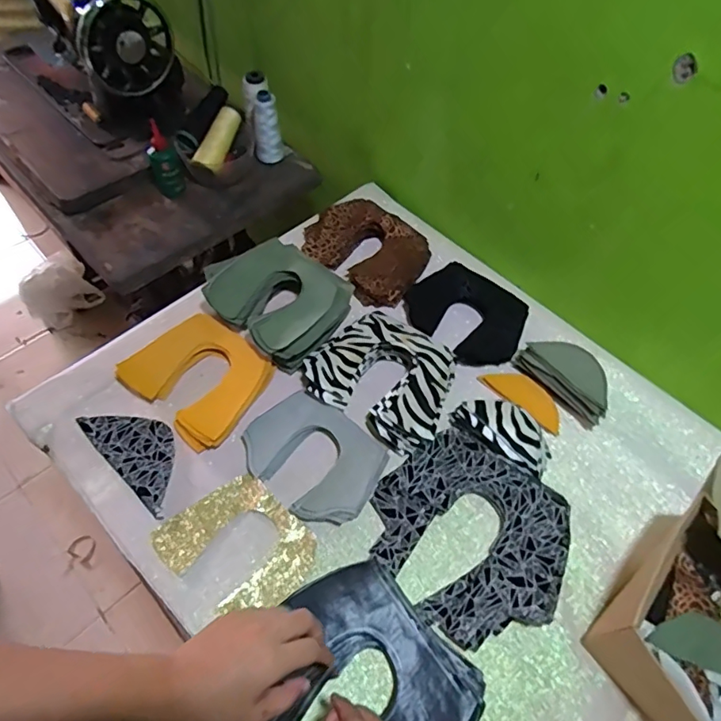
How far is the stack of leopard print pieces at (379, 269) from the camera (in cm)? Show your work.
Edges: (325, 210), (412, 286)
True size ≈ 16.9 cm
Size in the image = √((412 - 325)² + (286 - 210)²) = 116 px
Focal length ≈ 520 px
Distance from the camera = focal length · true size / size in the image = 520 · 16.9 / 116 = 75.8 cm
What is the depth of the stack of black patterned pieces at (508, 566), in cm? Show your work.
Edges: (409, 456), (547, 623)
True size ≈ 22.9 cm
Size in the image = √((547 - 409)² + (623 - 456)²) = 217 px
Distance from the camera = focal length · true size / size in the image = 520 · 22.9 / 217 = 54.9 cm
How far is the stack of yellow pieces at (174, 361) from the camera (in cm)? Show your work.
Edges: (138, 350), (229, 435)
True size ≈ 15.4 cm
Size in the image = √((229 - 138)² + (435 - 350)²) = 125 px
Distance from the camera = focal length · true size / size in the image = 520 · 15.4 / 125 = 64.1 cm
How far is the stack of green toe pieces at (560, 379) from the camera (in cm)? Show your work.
Edges: (526, 344), (606, 411)
True size ≈ 13.2 cm
Size in the image = √((606 - 526)² + (411 - 344)²) = 104 px
Distance from the camera = focal length · true size / size in the image = 520 · 13.2 / 104 = 66.0 cm
